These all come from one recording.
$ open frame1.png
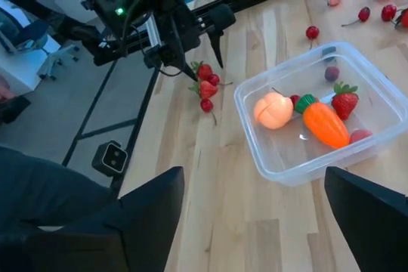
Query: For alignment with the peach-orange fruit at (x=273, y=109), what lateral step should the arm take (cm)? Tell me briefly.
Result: Something like 3.7 centimeters right.
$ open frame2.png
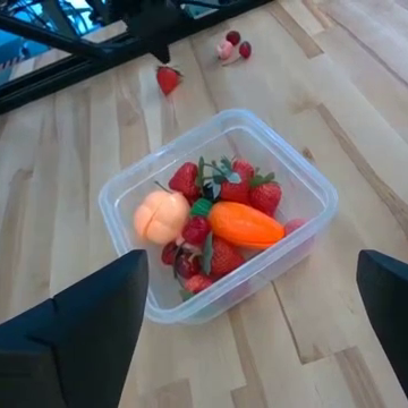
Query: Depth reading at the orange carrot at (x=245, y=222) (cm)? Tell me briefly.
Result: 31.9 centimeters or so.
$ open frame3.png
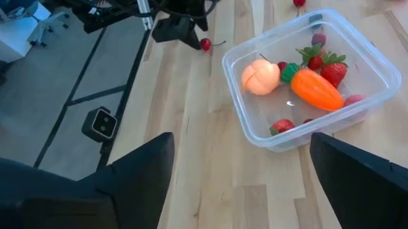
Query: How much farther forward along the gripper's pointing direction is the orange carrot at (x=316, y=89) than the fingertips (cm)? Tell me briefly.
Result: 19.0 centimeters more.
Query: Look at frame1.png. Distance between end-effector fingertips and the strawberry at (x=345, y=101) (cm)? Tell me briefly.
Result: roughly 25.1 centimeters
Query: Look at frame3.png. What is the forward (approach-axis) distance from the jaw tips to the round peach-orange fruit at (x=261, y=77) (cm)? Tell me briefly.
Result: I'd say 23.1 centimeters.
